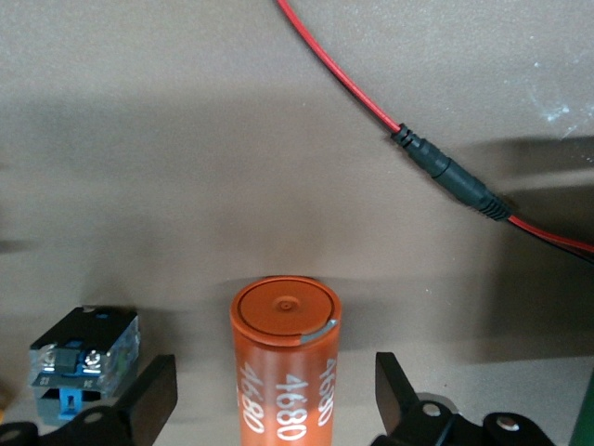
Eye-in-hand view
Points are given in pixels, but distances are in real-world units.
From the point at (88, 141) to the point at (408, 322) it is 16.3 centimetres.
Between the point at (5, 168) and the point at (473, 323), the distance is 22.0 centimetres.
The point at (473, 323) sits 17.8 centimetres from the camera.
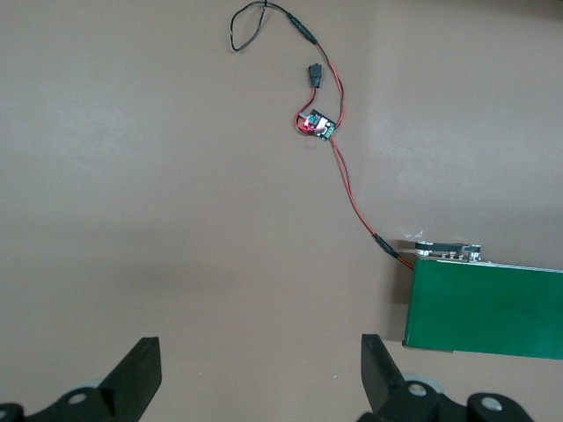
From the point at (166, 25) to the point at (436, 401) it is 65.0 centimetres.
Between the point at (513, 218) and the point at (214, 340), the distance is 58.8 centimetres.
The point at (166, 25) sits 57.1 centimetres from the camera.
